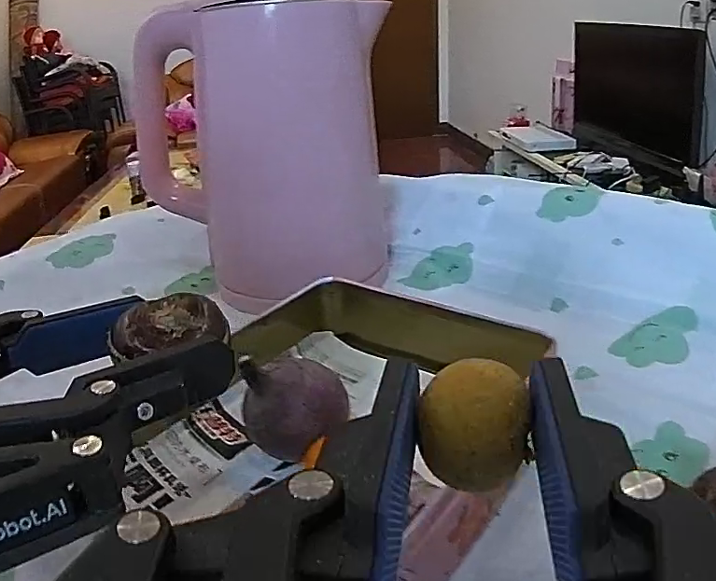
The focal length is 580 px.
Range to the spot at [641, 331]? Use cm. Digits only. 33.8
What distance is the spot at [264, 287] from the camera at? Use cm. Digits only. 40.8
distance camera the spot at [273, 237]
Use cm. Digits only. 39.5
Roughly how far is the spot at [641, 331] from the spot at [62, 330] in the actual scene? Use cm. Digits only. 32.5
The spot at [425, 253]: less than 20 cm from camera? no
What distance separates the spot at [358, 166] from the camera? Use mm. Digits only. 398
